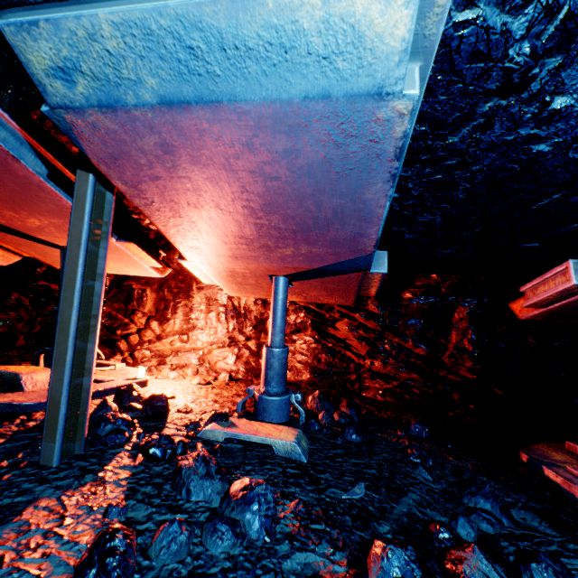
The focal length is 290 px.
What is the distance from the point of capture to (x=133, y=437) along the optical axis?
214cm

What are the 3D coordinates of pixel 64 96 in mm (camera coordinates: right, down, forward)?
(-1002, -861, 1290)

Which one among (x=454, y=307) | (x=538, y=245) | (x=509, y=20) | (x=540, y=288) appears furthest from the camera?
(x=454, y=307)

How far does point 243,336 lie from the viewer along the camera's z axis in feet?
17.4

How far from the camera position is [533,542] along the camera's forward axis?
171cm

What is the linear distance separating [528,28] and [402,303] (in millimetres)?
4018

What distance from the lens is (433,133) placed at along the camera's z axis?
1.50 m

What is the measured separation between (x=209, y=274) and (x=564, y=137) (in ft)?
9.17

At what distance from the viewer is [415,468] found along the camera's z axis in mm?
2225

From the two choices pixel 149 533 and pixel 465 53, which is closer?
pixel 465 53

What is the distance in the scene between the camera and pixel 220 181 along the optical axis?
5.41 feet

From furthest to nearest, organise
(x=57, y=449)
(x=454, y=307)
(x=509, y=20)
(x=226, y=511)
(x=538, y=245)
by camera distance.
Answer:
(x=454, y=307) → (x=538, y=245) → (x=57, y=449) → (x=226, y=511) → (x=509, y=20)

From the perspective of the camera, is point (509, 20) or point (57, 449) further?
point (57, 449)

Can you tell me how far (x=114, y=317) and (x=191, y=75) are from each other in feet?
18.7

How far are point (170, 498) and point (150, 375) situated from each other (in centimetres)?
333

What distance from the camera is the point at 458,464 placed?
244 centimetres

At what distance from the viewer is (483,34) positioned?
113 centimetres

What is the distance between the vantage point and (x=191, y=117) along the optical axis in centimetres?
129

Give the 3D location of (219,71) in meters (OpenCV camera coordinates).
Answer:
(-0.27, -0.84, 1.12)

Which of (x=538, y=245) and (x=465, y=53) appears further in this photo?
(x=538, y=245)

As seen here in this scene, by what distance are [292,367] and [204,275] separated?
2683 mm

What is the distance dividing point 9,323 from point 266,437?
7075 millimetres

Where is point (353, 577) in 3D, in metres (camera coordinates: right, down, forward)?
(0.26, 1.17, 1.17)
